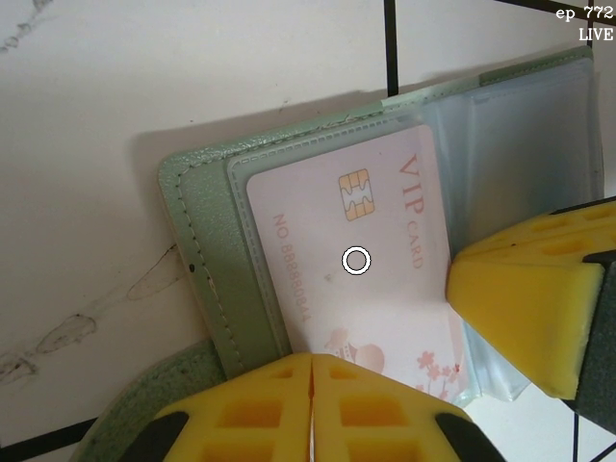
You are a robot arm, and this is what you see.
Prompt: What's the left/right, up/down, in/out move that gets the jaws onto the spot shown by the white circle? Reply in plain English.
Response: 12 millimeters to the right, 22 millimeters up and 17 millimeters forward.

